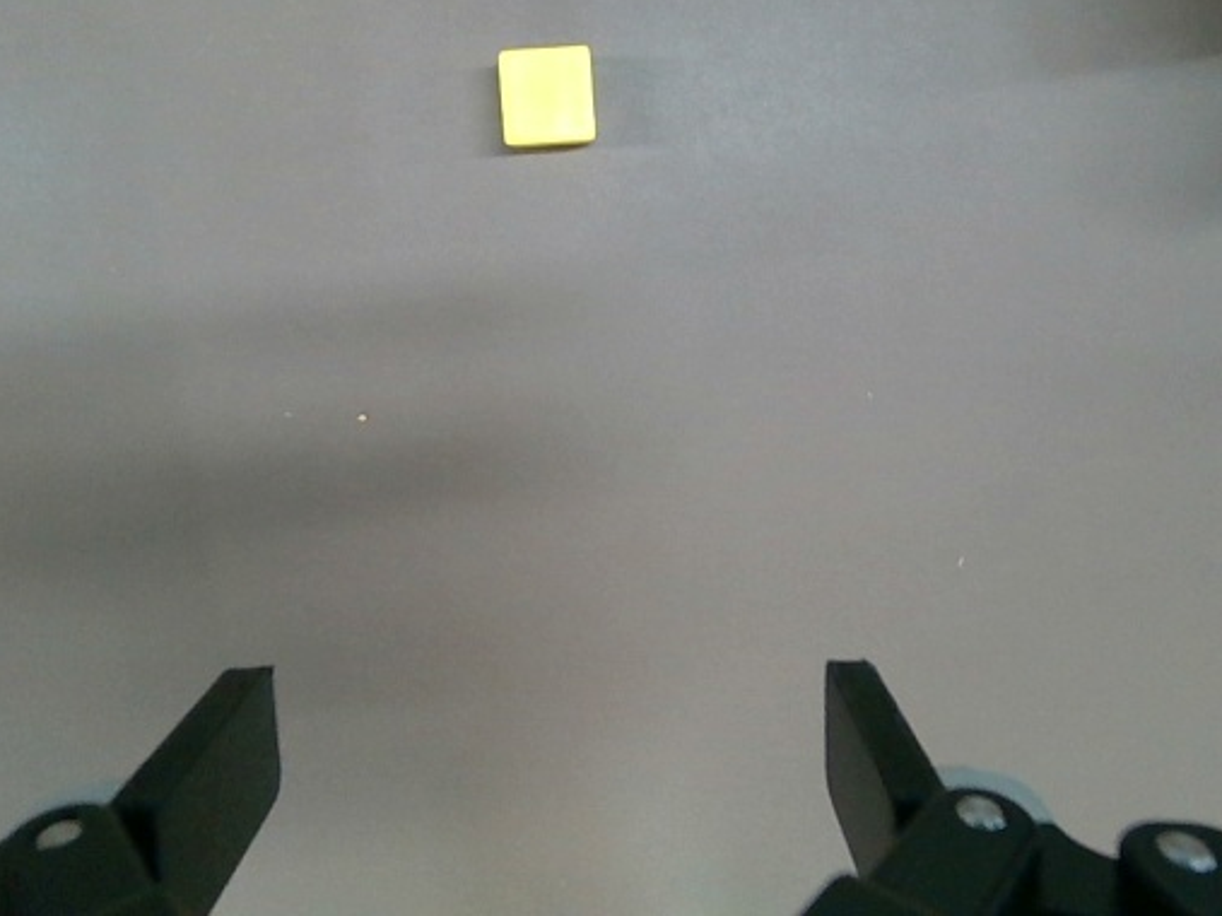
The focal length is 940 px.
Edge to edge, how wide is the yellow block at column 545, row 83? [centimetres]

4.9cm or so.

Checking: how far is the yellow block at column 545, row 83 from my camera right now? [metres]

The yellow block at column 545, row 83 sits about 0.507m away.

